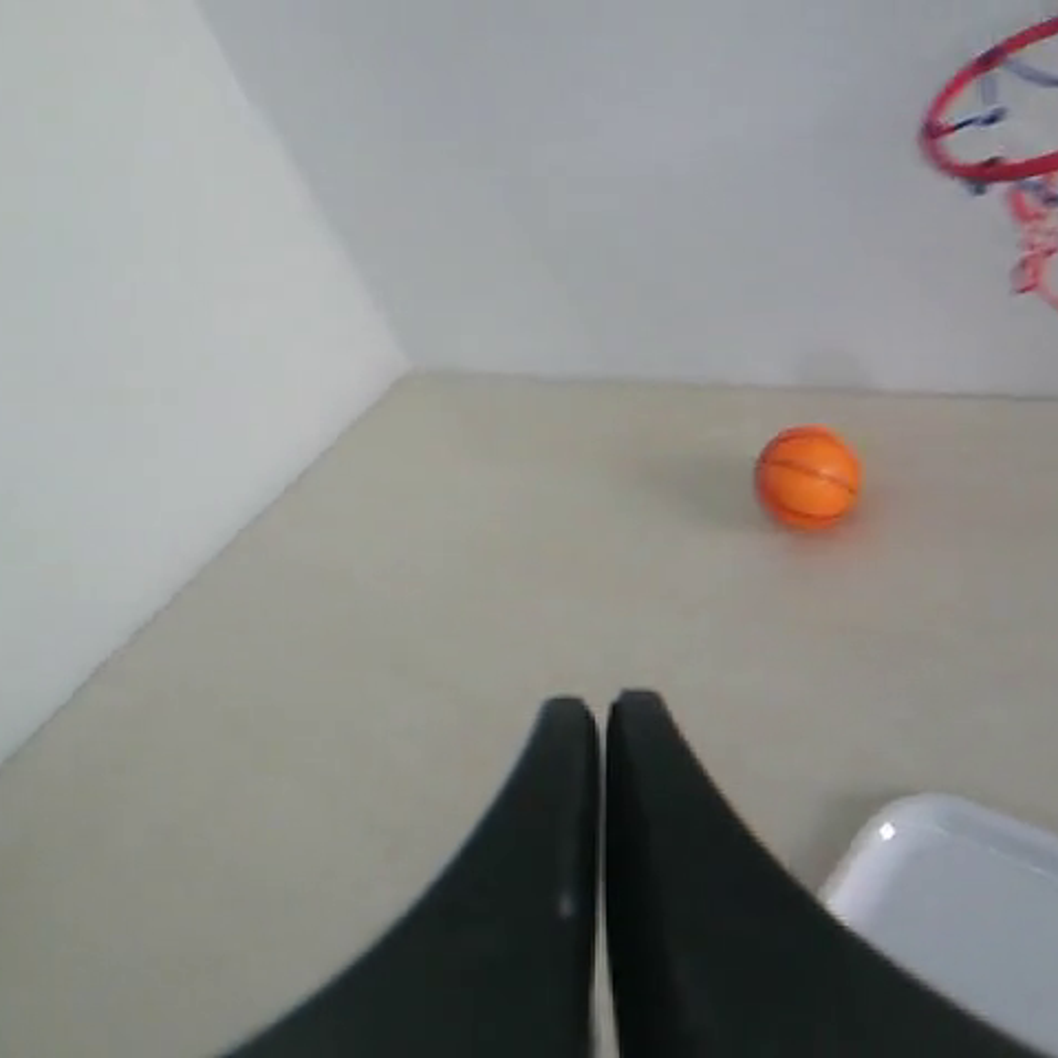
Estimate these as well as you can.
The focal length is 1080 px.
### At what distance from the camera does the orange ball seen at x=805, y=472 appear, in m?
0.633

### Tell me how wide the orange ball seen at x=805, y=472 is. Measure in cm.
6.1

